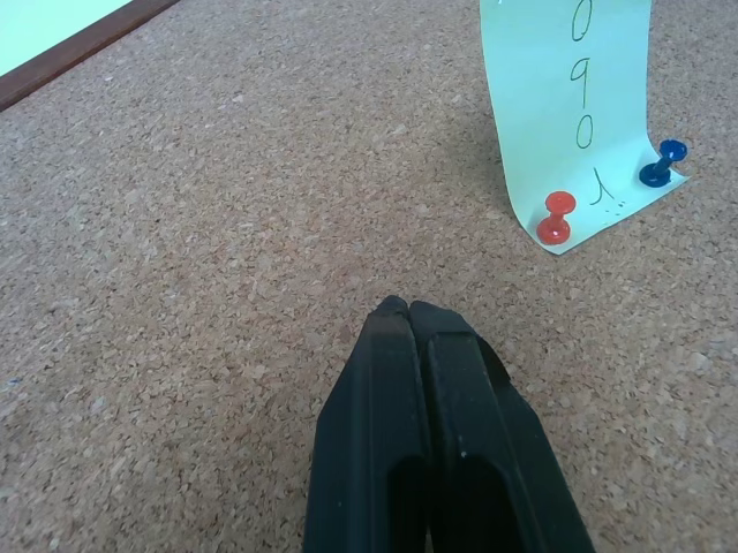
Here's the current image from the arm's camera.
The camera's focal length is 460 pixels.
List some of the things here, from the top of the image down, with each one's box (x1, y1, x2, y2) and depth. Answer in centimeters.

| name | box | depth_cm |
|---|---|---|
| light green paper note | [481, 0, 686, 253] | 11.3 |
| blue push pin | [639, 139, 687, 188] | 12.6 |
| red push pin | [536, 191, 577, 245] | 11.5 |

